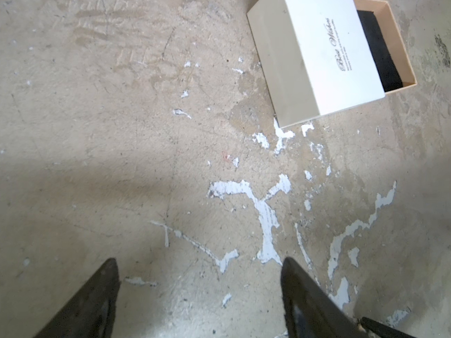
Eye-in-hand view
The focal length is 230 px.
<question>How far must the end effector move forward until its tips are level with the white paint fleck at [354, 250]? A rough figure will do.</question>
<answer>Around 7cm to go.</answer>
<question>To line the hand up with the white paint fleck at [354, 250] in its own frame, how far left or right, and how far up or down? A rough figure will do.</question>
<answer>Go 13cm to the right and 8cm down.</answer>
